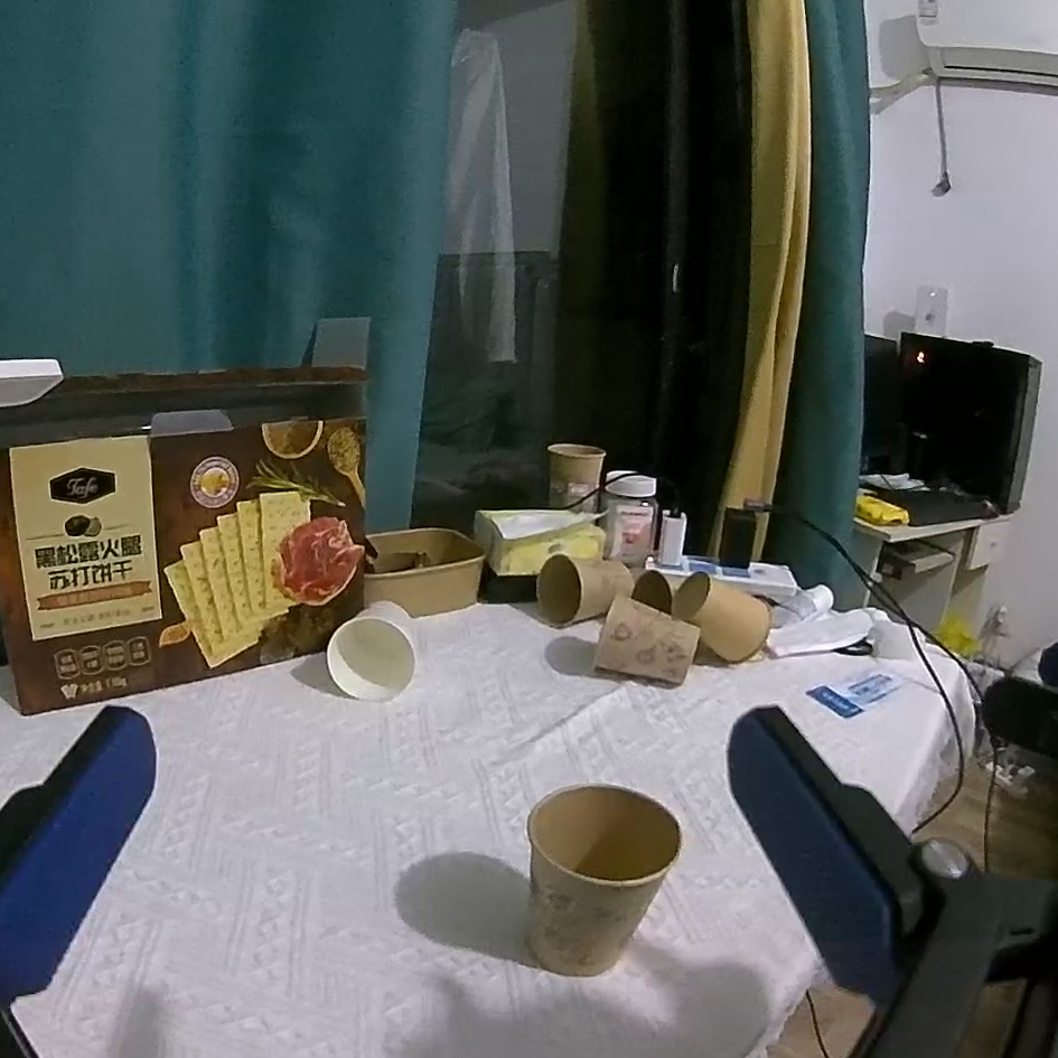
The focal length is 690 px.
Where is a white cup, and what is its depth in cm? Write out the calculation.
Location: (372, 654)
Edge pixels: (325, 656), (416, 649)
Size in pixels = √((416 − 325)² + (656 − 649)²) = 91 px
Real size ≈ 7.6 cm
Depth = focal length × real size ÷ size in pixels = 690 × 7.6 ÷ 91 = 57.6 cm
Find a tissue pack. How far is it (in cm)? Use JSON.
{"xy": [543, 536], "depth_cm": 72.8}
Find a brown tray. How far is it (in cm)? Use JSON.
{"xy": [425, 572], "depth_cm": 69.2}
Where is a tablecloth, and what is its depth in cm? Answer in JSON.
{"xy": [280, 824], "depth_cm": 39.2}
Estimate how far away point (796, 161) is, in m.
0.992
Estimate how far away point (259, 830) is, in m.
0.385
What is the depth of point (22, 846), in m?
0.068
